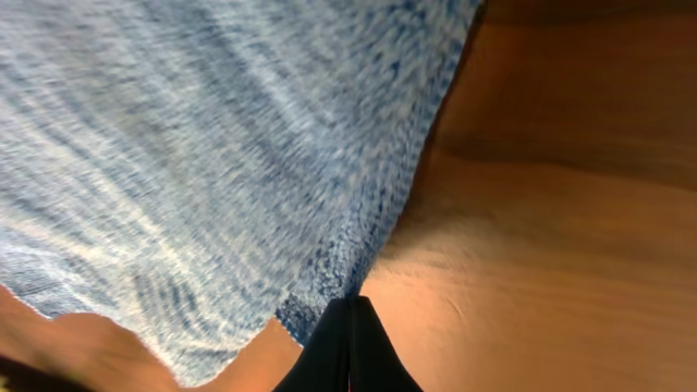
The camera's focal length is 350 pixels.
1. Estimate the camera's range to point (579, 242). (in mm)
around 78mm
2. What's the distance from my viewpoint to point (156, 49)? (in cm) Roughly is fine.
around 9cm
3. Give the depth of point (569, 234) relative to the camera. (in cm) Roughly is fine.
around 8cm
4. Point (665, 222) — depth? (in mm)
around 69mm
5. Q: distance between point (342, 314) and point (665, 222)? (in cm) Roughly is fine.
around 7cm
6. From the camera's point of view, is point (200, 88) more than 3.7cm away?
yes
